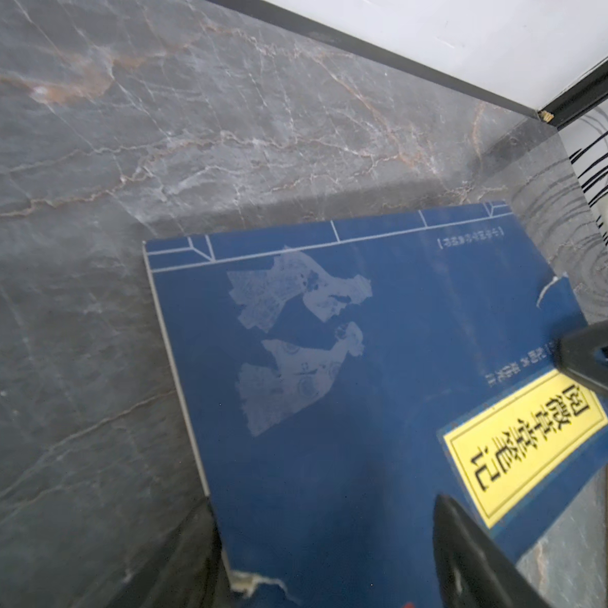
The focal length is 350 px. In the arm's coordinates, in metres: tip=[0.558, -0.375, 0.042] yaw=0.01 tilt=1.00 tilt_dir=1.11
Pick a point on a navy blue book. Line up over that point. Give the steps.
Navy blue book: pixel (321, 400)
Where the gripper would land: (317, 505)
Gap right in the image: about 0.002 m
Gap up in the image: about 0.028 m
Image right, in the arm's axes = (cos(yaw), sin(yaw)) = (cos(0.01), sin(0.01)) = (1.000, 0.010)
Image up, in the arm's axes = (-sin(yaw), cos(yaw)) = (-0.010, 1.000)
Move = gap right * image right + gap up * image up = 0.002 * (1.000, 0.010) + 0.028 * (-0.010, 1.000) = (0.002, 0.028) m
New position = tip + move = (0.558, -0.375) + (0.002, 0.028) = (0.560, -0.347) m
Distance to move = sqrt(0.002^2 + 0.028^2) = 0.028 m
Lined up before moving (within 0.02 m)? 0.028 >= 0.02, so no
